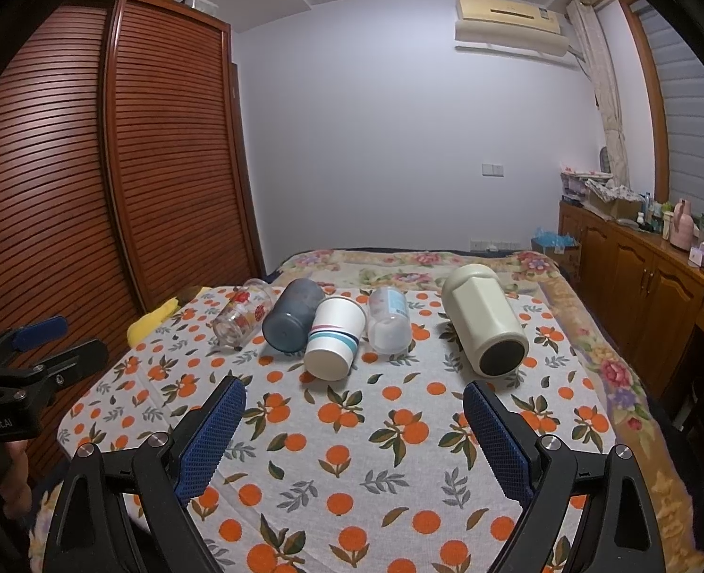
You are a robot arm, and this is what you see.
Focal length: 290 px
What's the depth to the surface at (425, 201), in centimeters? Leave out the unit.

212.8

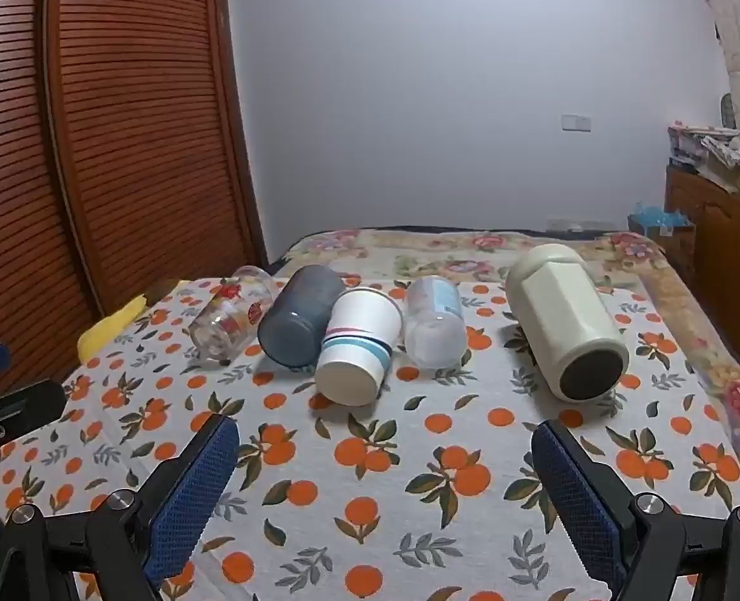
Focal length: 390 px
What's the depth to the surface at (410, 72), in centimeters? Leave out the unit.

189.5

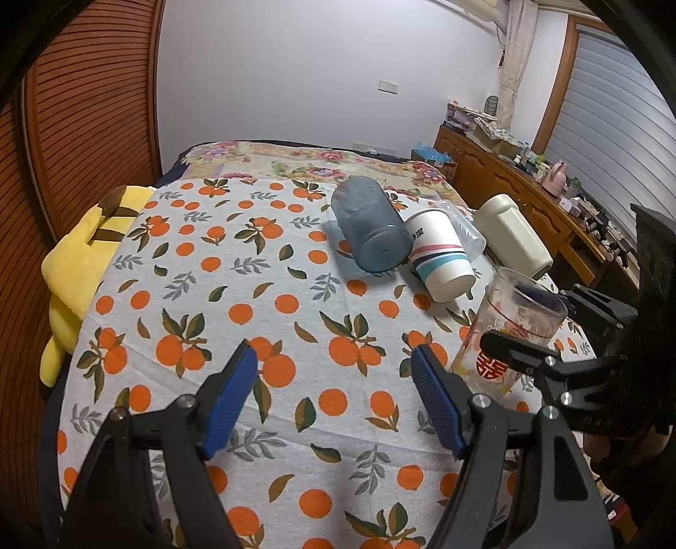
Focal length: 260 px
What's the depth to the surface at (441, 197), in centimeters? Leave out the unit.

116.3

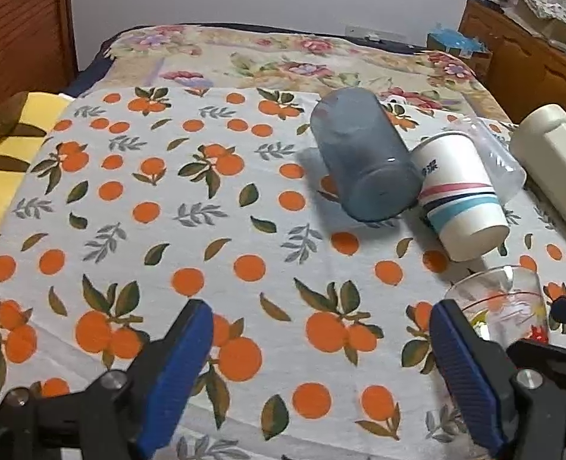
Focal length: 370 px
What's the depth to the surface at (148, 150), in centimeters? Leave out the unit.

30.2

